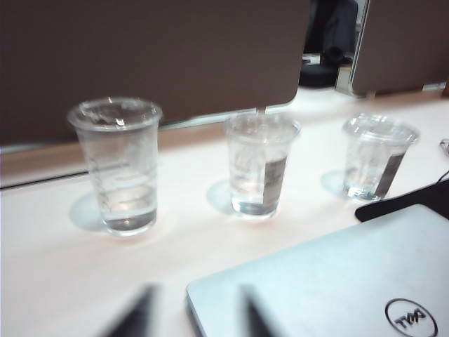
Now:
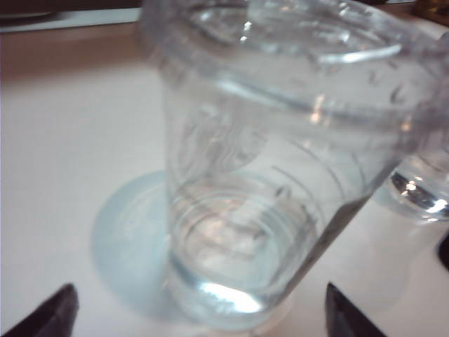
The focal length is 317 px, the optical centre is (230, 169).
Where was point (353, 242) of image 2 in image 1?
[313, 204]
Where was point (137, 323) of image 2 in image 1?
[220, 214]
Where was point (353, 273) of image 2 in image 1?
[308, 212]
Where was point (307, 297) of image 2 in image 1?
[284, 216]
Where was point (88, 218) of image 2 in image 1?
[204, 189]
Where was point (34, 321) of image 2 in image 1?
on the gripper
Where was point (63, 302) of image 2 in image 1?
on the gripper
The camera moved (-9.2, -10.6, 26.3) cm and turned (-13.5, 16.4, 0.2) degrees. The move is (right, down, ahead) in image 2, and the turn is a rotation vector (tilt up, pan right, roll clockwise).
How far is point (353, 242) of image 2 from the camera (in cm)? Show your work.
In image 1: (313, 204)
Lens distortion: small
Corrected for the turn = (313, 204) rotated by (13.5, -16.4, -0.2) degrees = (220, 128)
Parallax in x = 220 − 353 = -133 px
Pixels from centre = 220 − 230 = -10 px
Depth = (focal length × move right − pixels from centre × move ahead) ÷ parallax = (317 × (-9.2) − (-10) × 26.3) ÷ (-133) = (-2916.4 − (-263)) ÷ (-133) = -2653.4 ÷ (-133) = 20.0 cm
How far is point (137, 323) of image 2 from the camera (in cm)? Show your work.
In image 1: (220, 214)
Lens distortion: small
Corrected for the turn = (220, 214) rotated by (13.5, -16.4, -0.2) degrees = (126, 139)
Parallax in y = 139 − 323 = -184 px
Pixels from centre = 139 − 169 = -30 px
Depth = (focal length × move down − pixels from centre × move ahead) ÷ parallax = (317 × (-10.6) − (-30) × 26.3) ÷ (-184) = (-3360.2 − (-789)) ÷ (-184) = -2571.2 ÷ (-184) = 14.0 cm
